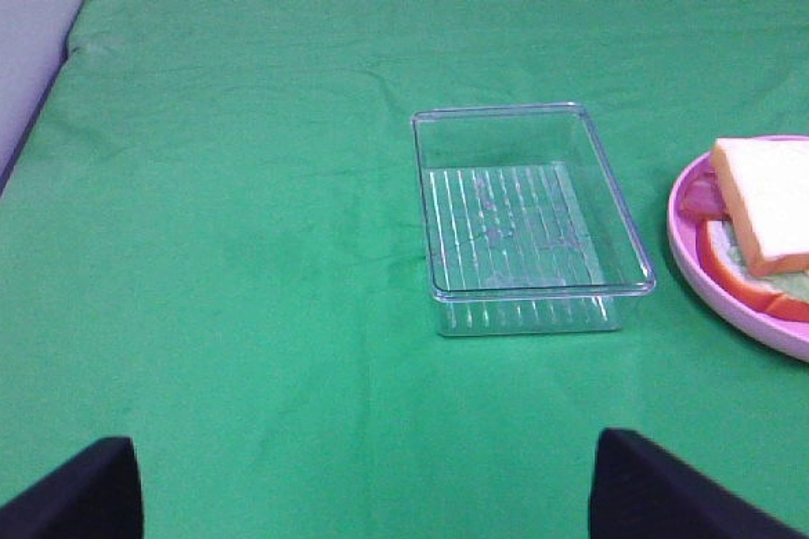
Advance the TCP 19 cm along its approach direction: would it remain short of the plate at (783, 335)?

yes

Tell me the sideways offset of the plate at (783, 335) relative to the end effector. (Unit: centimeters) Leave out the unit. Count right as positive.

+25.2

